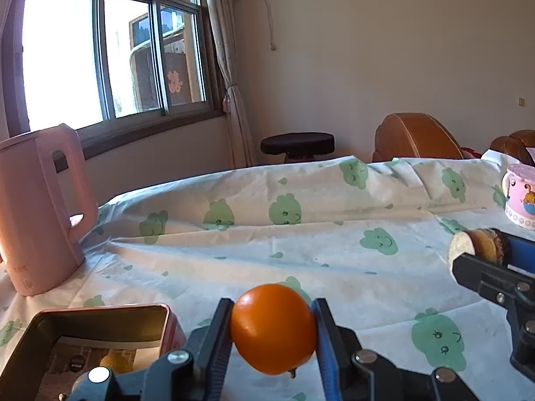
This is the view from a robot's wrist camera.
What does the small round orange fruit near (273, 329) measure across (cm)? Answer in a sentence.
From the image, the width of the small round orange fruit near (273, 329) is estimated at 3 cm.
How much distance separates the camera from the small round orange fruit near (273, 329) (cm)? Answer in a sentence.
The distance between the lens and the small round orange fruit near (273, 329) is 9 cm.
